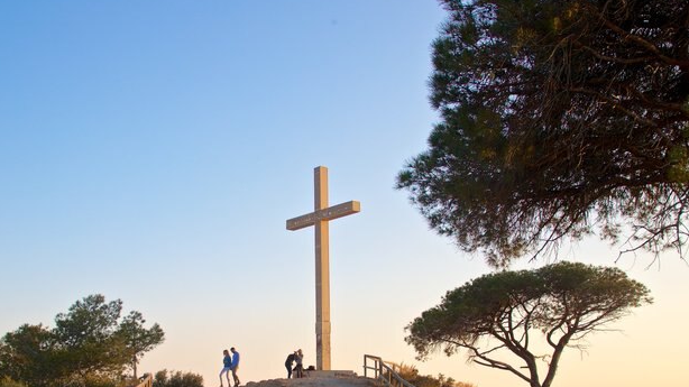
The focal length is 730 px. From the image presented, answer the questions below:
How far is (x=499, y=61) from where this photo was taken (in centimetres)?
871

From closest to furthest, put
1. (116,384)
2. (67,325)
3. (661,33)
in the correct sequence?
(661,33) → (116,384) → (67,325)

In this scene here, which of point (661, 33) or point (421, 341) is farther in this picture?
point (421, 341)

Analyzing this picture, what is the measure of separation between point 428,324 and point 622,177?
17300 mm

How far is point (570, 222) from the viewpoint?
9.94 m

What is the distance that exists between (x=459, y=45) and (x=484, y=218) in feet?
7.75

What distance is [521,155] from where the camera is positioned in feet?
28.5

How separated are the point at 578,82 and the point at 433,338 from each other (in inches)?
739

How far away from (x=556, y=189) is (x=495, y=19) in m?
2.34

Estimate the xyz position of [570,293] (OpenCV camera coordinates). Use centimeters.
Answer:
(752, 336, 2483)

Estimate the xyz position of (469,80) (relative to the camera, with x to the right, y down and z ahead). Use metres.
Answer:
(1.50, -1.36, 9.08)

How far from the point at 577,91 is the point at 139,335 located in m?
26.4

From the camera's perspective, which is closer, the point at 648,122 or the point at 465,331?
the point at 648,122

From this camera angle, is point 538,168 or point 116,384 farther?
point 116,384

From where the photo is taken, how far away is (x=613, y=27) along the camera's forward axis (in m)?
8.06

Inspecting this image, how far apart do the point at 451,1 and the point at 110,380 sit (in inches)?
596

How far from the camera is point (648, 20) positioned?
857cm

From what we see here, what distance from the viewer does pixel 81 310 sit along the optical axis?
3004 centimetres

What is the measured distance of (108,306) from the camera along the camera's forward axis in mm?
30912

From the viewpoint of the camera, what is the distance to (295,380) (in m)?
22.6

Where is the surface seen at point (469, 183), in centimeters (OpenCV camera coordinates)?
(157, -12, 938)

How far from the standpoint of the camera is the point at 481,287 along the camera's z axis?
2498 cm

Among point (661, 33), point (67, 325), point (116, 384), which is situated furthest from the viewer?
point (67, 325)
